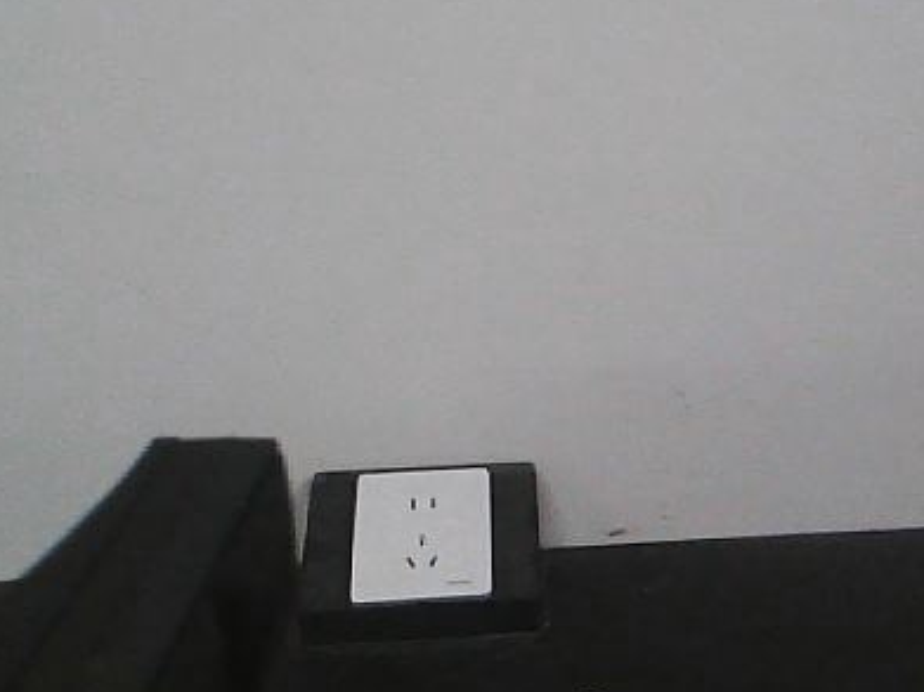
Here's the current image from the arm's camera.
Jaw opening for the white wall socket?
83 mm
